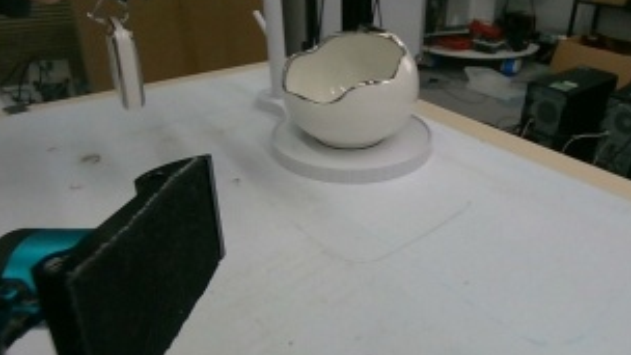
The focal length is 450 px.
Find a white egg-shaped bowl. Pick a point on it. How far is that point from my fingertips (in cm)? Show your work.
Where the fingertips would meet: pixel (420, 187), depth ≈ 11.2 cm
White egg-shaped bowl: pixel (341, 106), depth ≈ 39.2 cm
Forward = object depth − fingertip depth = 39.2 − 11.2 = 28.0 cm
Right of the fingertips ≈ -4.6 cm
Down from the fingertips ≈ -5.0 cm
Straight-line distance = √(forward² + right² + down²) = √(28.0² + (-4.6)² + (-5.0)²) = 28.8 cm
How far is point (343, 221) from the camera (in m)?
0.364
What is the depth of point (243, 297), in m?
0.284
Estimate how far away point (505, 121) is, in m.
2.202
